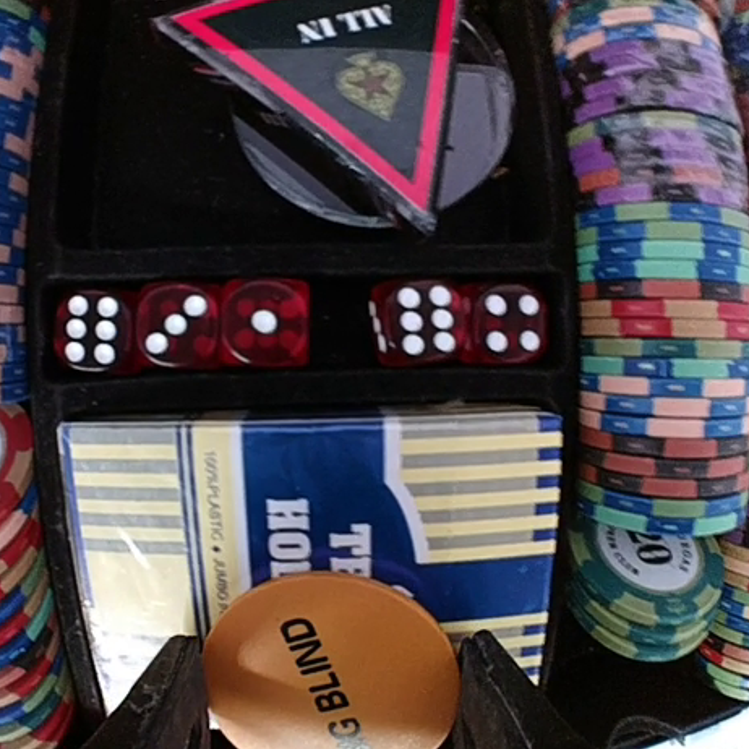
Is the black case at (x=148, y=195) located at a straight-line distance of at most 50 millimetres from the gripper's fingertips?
no
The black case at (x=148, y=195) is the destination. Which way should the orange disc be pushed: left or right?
left
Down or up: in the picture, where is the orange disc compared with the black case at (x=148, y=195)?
down
